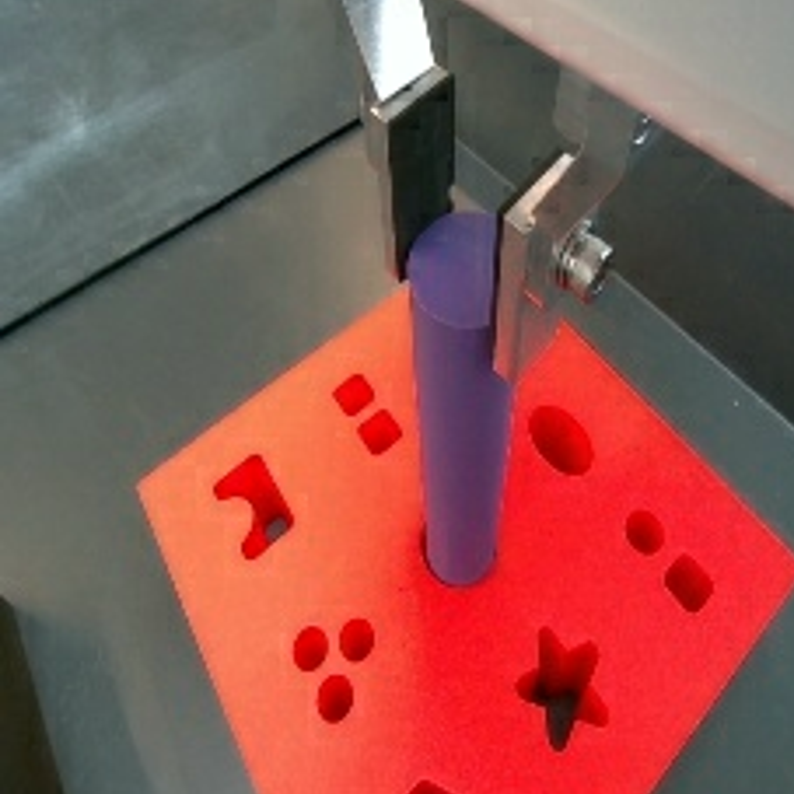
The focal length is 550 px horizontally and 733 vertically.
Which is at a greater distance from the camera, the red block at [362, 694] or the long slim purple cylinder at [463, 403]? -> the red block
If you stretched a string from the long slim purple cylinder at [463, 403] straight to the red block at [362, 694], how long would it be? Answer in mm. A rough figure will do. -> 116 mm
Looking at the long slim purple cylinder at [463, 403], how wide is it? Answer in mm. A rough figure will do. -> 28 mm
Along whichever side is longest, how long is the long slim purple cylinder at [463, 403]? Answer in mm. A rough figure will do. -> 125 mm
